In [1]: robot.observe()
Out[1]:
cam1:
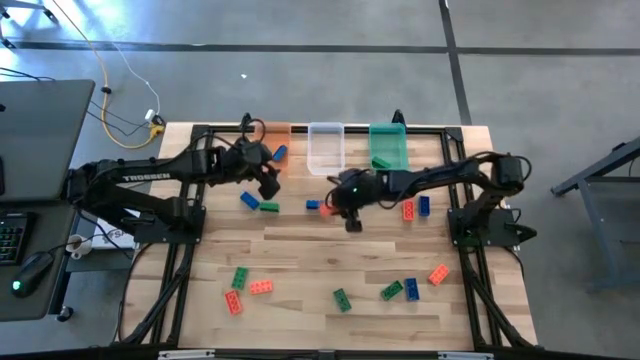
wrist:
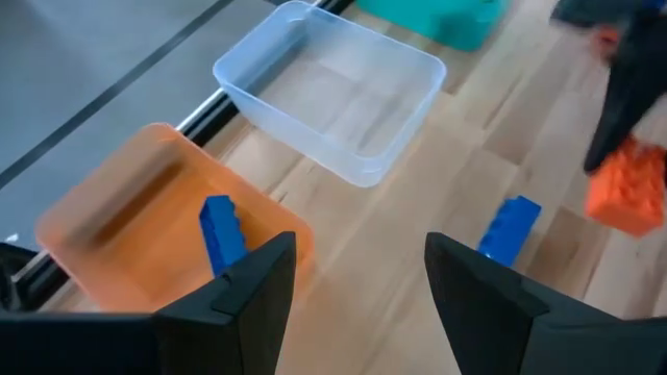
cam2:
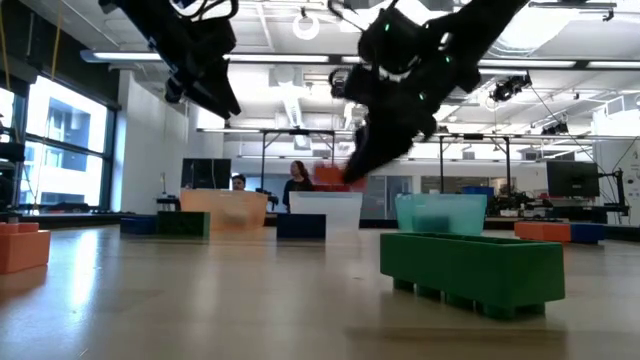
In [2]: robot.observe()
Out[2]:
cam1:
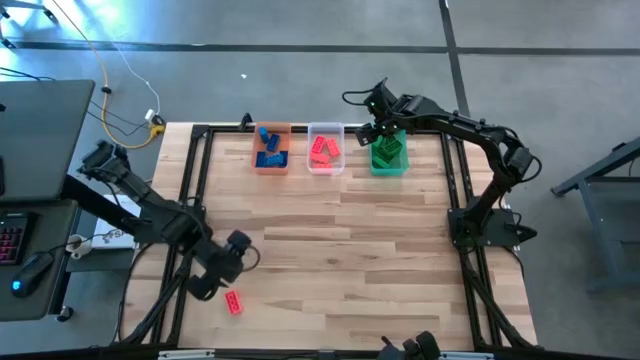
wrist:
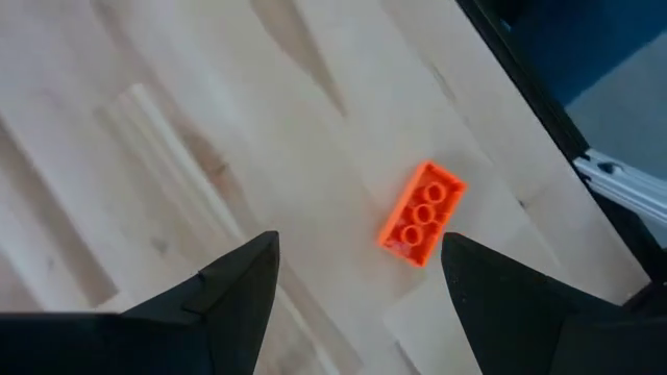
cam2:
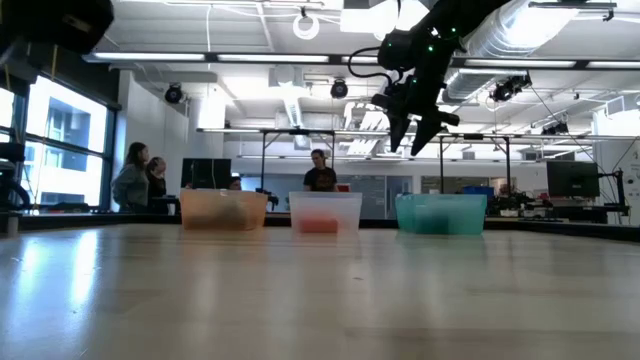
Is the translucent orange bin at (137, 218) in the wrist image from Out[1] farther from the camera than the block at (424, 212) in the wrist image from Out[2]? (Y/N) Y
